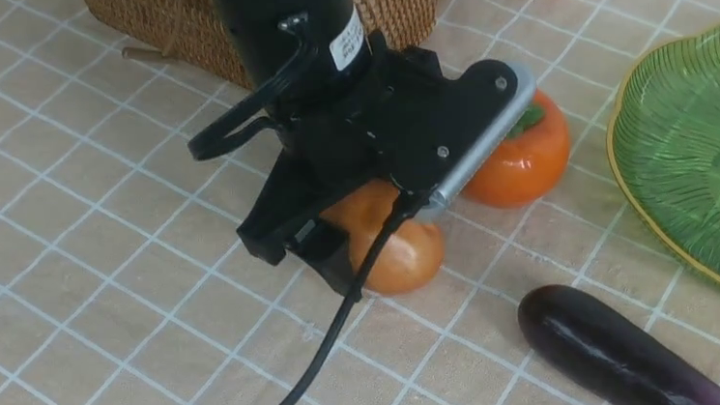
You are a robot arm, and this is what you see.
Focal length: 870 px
Depth-wise, which is further back, point <329, 195> or point <321, 329>? Use a full sentence.
Comparing point <329, 195> with point <321, 329>, the object at greater depth is point <321, 329>.

Tell me the distance between point <321, 329> and point <69, 159>. Use a full sentence.
Between point <321, 329> and point <69, 159>, the distance is 221 mm.

Of point <283, 180> and point <425, 292>, which is a longer way from the camera? Use a full sentence.
When point <283, 180> and point <425, 292> are compared by camera distance, the farther is point <425, 292>.

From this vantage point, how far off is point <69, 159>? Use a full sentence.
Relative to the camera, point <69, 159> sits at a depth of 598 mm.

